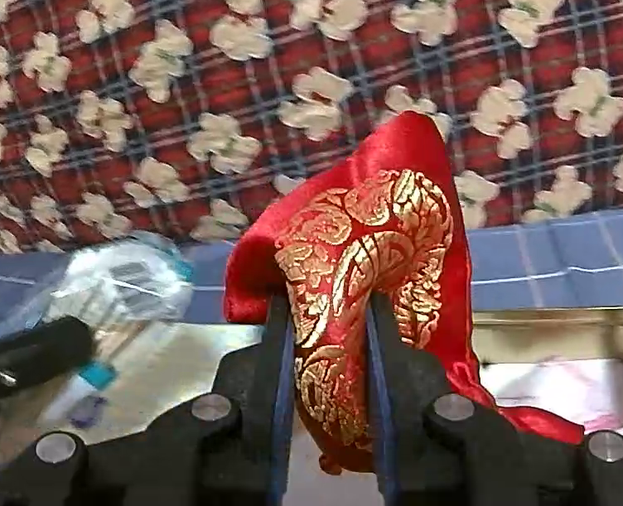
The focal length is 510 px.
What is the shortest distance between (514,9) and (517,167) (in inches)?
6.34

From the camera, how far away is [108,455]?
0.242 ft

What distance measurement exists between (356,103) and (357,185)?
1.249 feet

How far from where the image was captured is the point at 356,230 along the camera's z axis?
0.117 m

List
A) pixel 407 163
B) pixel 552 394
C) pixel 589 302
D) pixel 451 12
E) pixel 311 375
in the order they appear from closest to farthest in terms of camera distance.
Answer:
pixel 311 375 < pixel 407 163 < pixel 552 394 < pixel 589 302 < pixel 451 12

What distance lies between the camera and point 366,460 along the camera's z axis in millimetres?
110

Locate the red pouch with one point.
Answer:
(369, 262)

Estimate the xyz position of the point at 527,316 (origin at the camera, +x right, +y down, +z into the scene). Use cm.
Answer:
(13.2, 4.2, 29.3)

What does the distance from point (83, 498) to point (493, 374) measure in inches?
11.21

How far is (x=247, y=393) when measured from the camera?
86mm

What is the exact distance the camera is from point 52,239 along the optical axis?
65.4cm

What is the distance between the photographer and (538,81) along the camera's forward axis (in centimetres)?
44.1

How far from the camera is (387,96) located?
475 mm

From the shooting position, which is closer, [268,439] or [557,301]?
[268,439]

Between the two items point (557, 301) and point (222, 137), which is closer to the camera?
point (557, 301)

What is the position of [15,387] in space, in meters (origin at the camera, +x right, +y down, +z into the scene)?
(-0.091, 0.045, 0.136)

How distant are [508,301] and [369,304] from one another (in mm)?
318

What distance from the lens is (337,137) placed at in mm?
503
